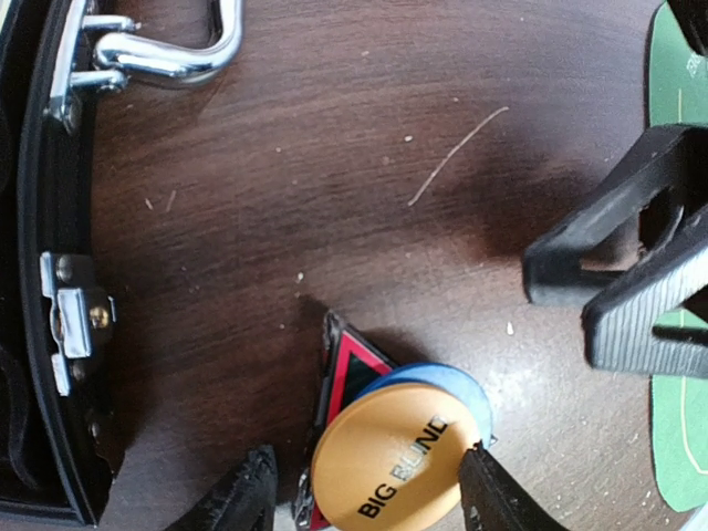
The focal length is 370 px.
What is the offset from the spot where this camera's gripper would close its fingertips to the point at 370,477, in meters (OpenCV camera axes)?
(0.000, -0.002, -0.009)

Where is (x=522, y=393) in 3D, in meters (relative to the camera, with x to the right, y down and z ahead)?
(0.057, 0.042, 0.122)

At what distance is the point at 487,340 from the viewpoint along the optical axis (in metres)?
0.116

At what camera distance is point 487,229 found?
0.114 meters

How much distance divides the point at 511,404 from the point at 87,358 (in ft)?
0.420

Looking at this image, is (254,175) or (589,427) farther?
(589,427)

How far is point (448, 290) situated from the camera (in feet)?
0.361

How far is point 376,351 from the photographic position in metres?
0.094

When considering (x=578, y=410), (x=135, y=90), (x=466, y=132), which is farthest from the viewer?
(x=578, y=410)

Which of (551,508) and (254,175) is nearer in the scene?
(254,175)

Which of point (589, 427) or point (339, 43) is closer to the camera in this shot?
point (339, 43)

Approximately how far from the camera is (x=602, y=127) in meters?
0.132

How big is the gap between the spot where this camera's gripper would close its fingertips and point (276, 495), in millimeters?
31

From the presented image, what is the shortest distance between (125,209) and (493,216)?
0.109m

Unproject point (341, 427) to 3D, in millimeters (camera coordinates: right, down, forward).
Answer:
(-6, 36, 83)

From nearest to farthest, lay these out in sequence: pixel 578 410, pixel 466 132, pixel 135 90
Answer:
pixel 135 90
pixel 466 132
pixel 578 410

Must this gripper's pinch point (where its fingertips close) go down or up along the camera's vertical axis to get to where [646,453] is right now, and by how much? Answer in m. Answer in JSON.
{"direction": "down", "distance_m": 0.051}

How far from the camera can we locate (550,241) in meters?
0.090

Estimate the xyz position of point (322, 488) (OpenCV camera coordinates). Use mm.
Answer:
(-10, 53, 82)

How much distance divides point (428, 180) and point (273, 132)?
47 millimetres

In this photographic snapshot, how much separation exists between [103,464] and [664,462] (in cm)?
28.4

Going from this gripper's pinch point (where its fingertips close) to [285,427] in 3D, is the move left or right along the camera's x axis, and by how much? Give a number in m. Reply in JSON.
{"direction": "left", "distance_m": 0.023}

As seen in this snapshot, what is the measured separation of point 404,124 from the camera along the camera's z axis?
10.4 centimetres

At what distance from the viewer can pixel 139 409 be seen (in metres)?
0.084

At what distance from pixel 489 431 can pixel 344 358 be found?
0.049 m

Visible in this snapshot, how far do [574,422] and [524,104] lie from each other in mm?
129

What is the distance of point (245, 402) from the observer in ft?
0.306
